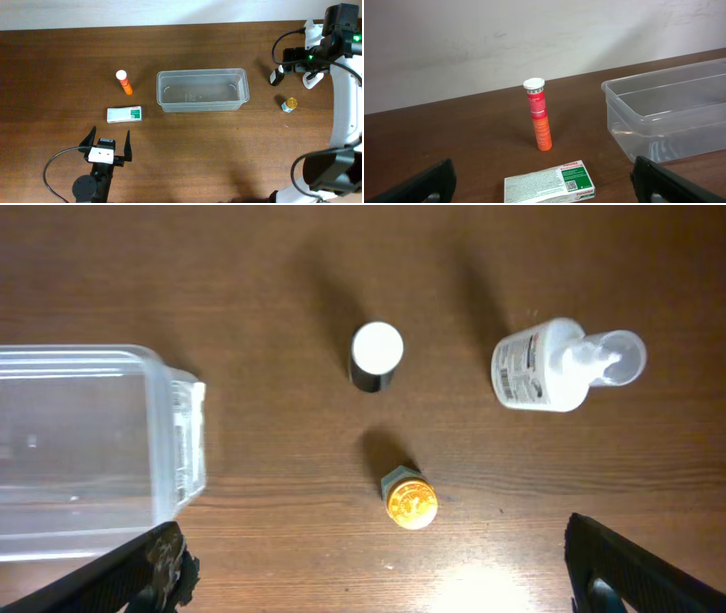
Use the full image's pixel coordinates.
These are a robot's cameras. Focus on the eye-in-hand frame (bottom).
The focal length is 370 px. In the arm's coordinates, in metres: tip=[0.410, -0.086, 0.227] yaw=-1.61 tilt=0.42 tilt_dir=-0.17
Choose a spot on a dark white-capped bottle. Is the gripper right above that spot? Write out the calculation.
Dark white-capped bottle: at (374, 355)
Going straight down, the gripper lands at: (344, 443)
Gap right in the picture ≈ 0.015 m
Gap up in the picture ≈ 0.066 m
Picture right, in the arm's axes = (cos(yaw), sin(yaw)) = (cos(-1.61), sin(-1.61)) = (-0.039, -0.999)
Picture up, in the arm's axes = (-sin(yaw), cos(yaw)) = (0.999, -0.039)
Move = gap right × picture right + gap up × picture up = 0.015 × (-0.039, -0.999) + 0.066 × (0.999, -0.039) = (0.065, -0.018) m
Goal = tip + move = (0.410, -0.086) + (0.065, -0.018) = (0.475, -0.104) m
Distance to move = √(0.065² + (-0.018)²) = 0.067 m
Lined up (within 0.02 m)? 0.067 ≥ 0.02, so no
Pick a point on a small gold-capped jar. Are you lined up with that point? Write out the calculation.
Small gold-capped jar: at (408, 501)
Going straight down, the gripper lands at: (344, 443)
Gap right in the picture ≈ 0.049 m
Gap up in the picture ≈ -0.038 m
Picture right, in the arm's axes = (cos(yaw), sin(yaw)) = (cos(-1.61), sin(-1.61)) = (-0.039, -0.999)
Picture up, in the arm's axes = (-sin(yaw), cos(yaw)) = (0.999, -0.039)
Move = gap right × picture right + gap up × picture up = 0.049 × (-0.039, -0.999) + (-0.038) × (0.999, -0.039) = (-0.040, -0.047) m
Goal = tip + move = (0.410, -0.086) + (-0.040, -0.047) = (0.370, -0.133) m
Distance to move = √((-0.040)² + (-0.047)²) = 0.062 m
Lined up (within 0.02 m)? 0.062 ≥ 0.02, so no
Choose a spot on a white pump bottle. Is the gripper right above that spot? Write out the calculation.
White pump bottle: at (556, 370)
Going straight down, the gripper lands at: (344, 443)
Gap right in the picture ≈ 0.133 m
Gap up in the picture ≈ 0.059 m
Picture right, in the arm's axes = (cos(yaw), sin(yaw)) = (cos(-1.61), sin(-1.61)) = (-0.039, -0.999)
Picture up, in the arm's axes = (-sin(yaw), cos(yaw)) = (0.999, -0.039)
Move = gap right × picture right + gap up × picture up = 0.133 × (-0.039, -0.999) + 0.059 × (0.999, -0.039) = (0.054, -0.135) m
Goal = tip + move = (0.410, -0.086) + (0.054, -0.135) = (0.464, -0.221) m
Distance to move = √(0.054² + (-0.135)²) = 0.145 m
Lined up (within 0.02 m)? 0.145 ≥ 0.02, so no
